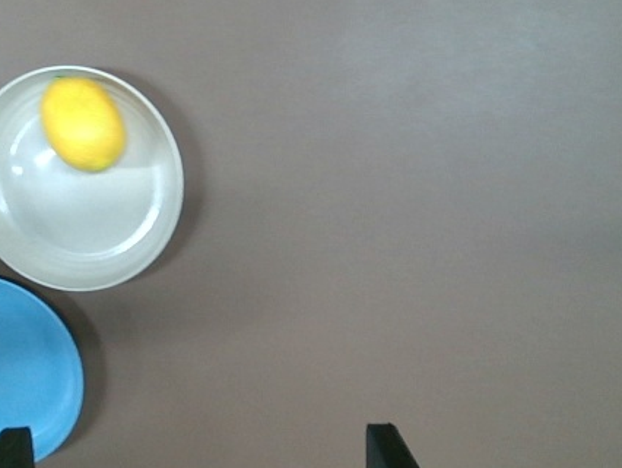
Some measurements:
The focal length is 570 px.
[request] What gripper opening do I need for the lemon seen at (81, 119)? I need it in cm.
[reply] 6.0
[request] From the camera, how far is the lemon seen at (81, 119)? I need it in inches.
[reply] 17.5
